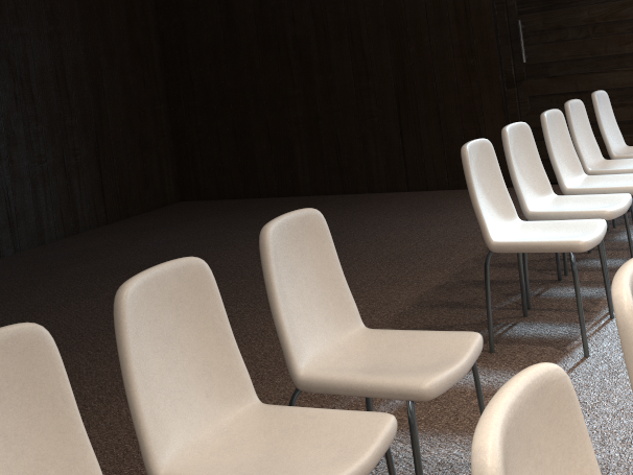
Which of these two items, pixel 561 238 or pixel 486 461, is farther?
pixel 561 238

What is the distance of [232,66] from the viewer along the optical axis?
9482mm

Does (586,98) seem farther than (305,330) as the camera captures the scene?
Yes

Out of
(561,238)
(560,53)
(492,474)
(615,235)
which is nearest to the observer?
(492,474)

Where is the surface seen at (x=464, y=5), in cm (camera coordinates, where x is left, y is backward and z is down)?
(-134, -802, -207)

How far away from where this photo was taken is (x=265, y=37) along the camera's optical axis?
9.19 m

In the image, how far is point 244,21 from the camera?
30.4ft

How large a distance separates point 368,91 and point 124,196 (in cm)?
275

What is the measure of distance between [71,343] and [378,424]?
3.25 metres

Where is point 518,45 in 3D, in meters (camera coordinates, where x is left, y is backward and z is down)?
(-1.79, -7.89, -1.68)

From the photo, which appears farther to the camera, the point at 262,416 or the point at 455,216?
the point at 455,216

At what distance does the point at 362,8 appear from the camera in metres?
8.55

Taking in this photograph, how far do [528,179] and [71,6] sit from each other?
5.67m

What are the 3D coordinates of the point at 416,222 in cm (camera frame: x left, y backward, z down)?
(-78, -722, -12)

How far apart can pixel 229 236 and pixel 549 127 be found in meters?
3.32

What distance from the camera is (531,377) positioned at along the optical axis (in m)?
1.31

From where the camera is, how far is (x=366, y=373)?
270 centimetres

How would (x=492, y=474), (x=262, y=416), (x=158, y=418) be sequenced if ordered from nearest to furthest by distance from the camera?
1. (x=492, y=474)
2. (x=158, y=418)
3. (x=262, y=416)

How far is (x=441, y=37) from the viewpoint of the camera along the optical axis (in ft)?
26.9

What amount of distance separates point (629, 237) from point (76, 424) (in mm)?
3467

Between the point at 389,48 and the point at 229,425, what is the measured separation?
6.50 meters

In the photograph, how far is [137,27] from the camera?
9.59 metres

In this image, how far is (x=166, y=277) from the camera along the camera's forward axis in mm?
2402
